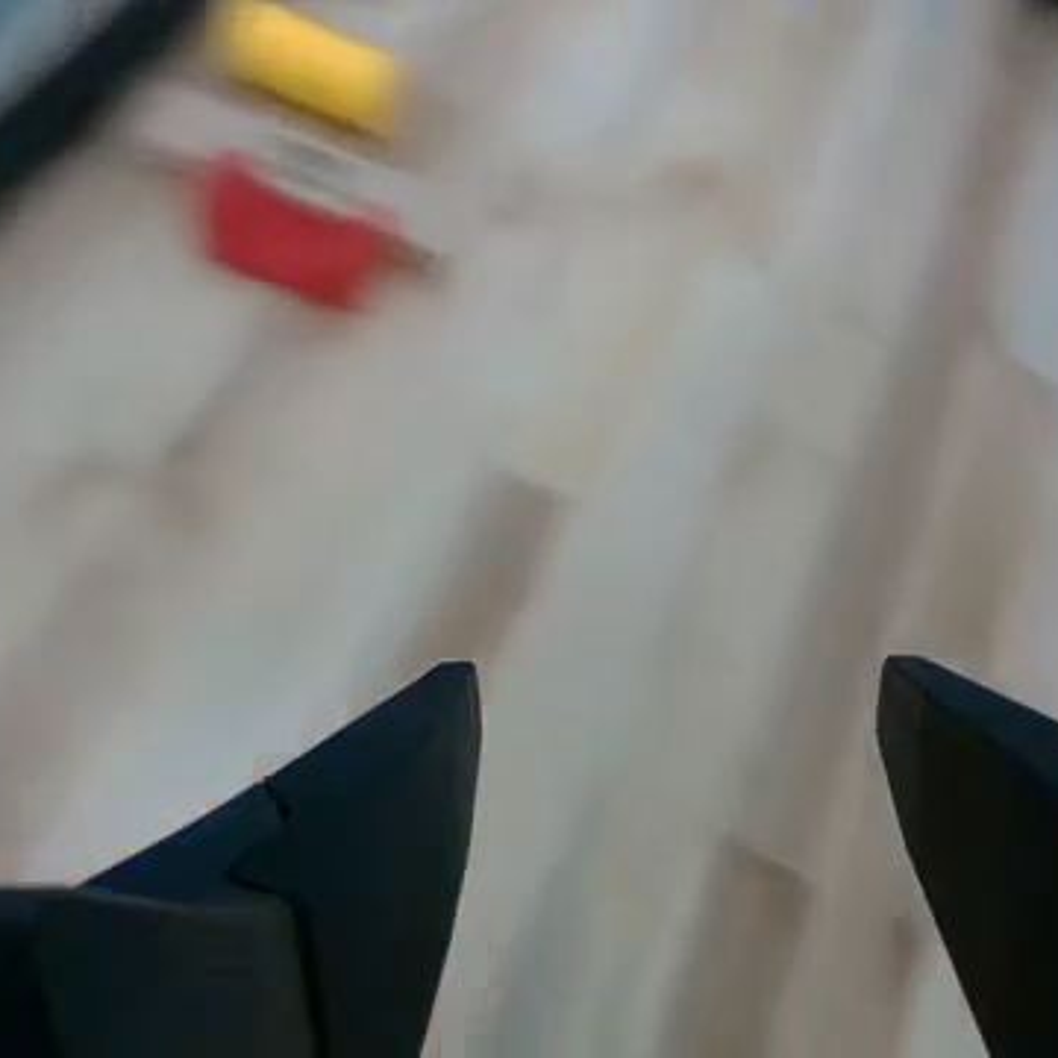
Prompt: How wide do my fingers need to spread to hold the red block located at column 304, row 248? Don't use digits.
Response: three centimetres

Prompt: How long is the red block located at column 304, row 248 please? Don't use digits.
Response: six centimetres

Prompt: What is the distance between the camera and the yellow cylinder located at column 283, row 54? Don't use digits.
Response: thirty-six centimetres

